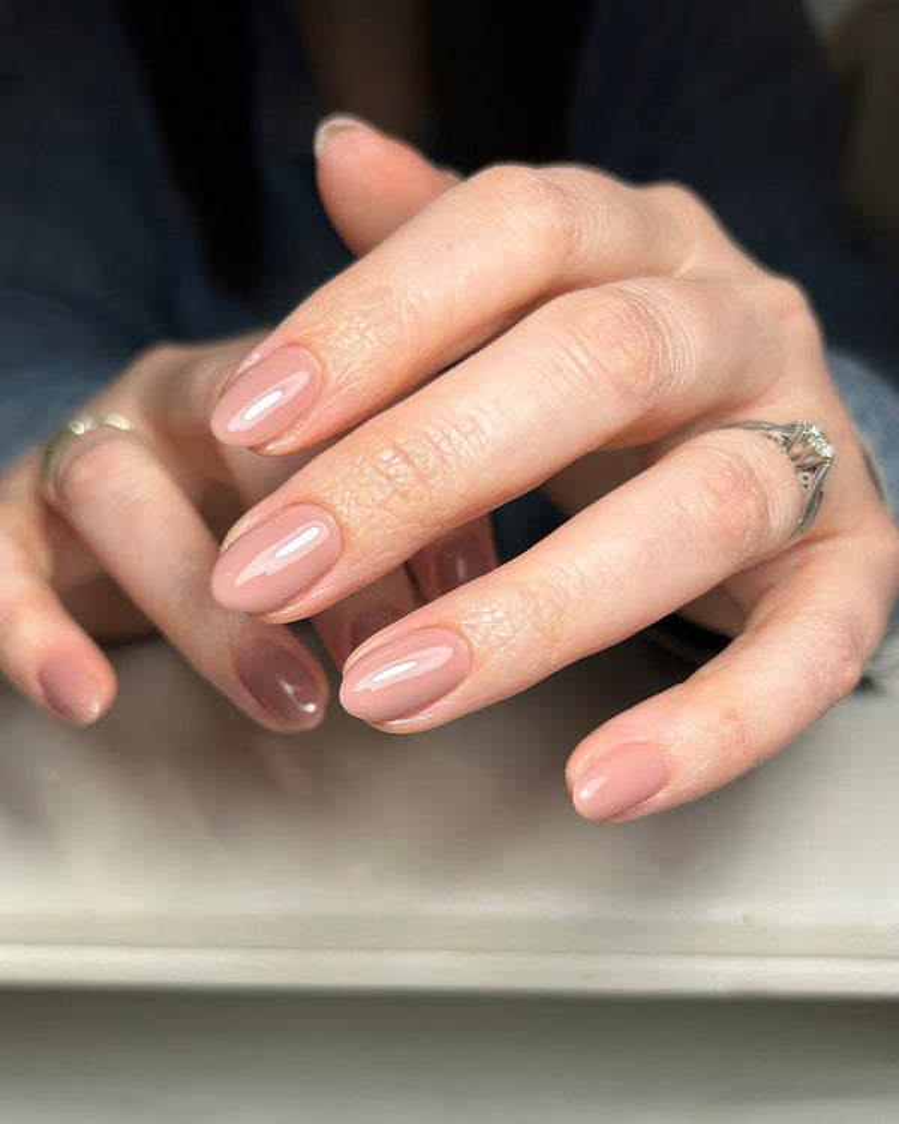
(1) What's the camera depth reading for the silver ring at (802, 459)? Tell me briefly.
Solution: Relative to the camera, the silver ring at (802, 459) sits at a depth of 187 millimeters.
